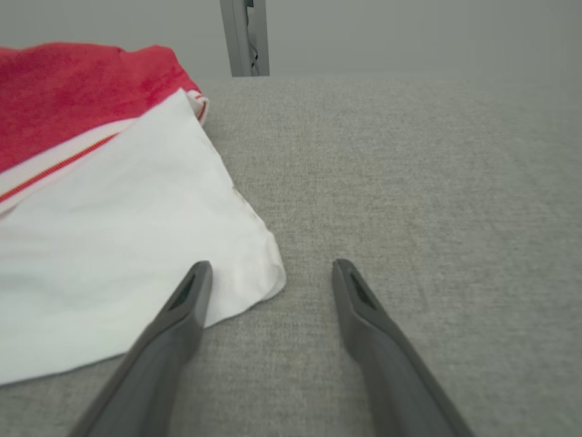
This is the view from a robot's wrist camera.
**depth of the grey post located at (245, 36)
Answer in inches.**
Roughly 17.7 inches

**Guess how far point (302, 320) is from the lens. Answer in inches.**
Roughly 3.7 inches

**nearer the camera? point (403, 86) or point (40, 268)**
Point (40, 268)

